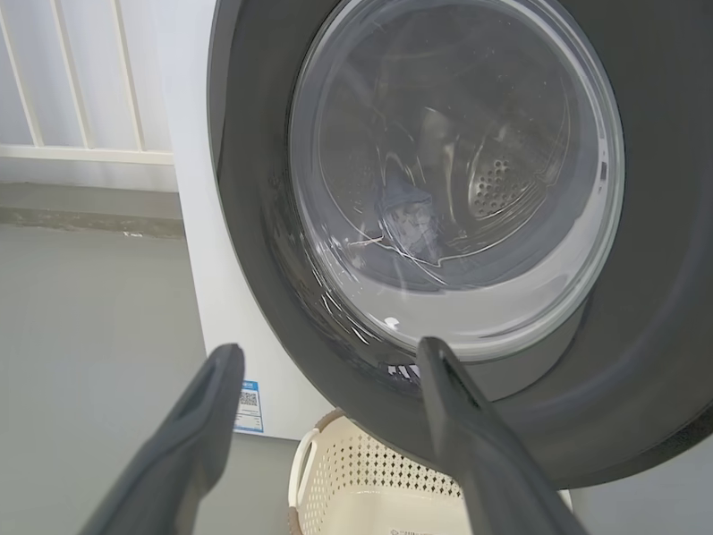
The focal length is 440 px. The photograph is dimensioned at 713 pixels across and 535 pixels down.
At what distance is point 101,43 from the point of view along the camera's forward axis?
1.080 metres

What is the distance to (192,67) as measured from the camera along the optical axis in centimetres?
41.0

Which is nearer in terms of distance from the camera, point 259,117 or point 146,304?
point 259,117

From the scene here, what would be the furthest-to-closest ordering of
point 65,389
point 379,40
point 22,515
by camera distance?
point 65,389 > point 22,515 > point 379,40

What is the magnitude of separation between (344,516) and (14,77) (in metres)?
1.386

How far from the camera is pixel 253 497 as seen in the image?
57.7cm

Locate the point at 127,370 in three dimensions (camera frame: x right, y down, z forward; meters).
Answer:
(-0.422, 0.192, 0.785)

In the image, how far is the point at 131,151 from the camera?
1201 millimetres

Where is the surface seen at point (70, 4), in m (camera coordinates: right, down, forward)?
(-0.714, -0.659, 1.048)

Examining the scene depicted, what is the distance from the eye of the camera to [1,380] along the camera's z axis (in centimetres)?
74.2

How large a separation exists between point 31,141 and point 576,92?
1.444m

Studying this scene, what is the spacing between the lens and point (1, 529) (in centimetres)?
51.2

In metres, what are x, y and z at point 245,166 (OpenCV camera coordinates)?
(-0.109, -0.098, 0.427)

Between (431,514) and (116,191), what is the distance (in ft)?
4.180

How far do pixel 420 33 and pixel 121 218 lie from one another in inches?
43.46

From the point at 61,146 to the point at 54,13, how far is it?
354mm

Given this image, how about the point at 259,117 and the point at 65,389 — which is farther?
the point at 65,389

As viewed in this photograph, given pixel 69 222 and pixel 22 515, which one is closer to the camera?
pixel 22 515

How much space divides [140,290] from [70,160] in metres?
0.585

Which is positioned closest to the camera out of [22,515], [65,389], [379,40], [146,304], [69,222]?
[379,40]

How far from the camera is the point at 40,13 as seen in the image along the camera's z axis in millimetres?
1064

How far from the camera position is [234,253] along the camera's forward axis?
47.0cm

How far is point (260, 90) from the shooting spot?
1.322 feet
